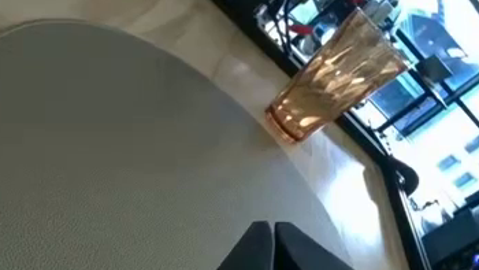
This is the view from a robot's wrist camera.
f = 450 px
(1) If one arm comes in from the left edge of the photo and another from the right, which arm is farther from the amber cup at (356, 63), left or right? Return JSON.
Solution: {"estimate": "left"}
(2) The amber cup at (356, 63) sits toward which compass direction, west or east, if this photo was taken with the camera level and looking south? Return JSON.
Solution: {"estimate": "west"}
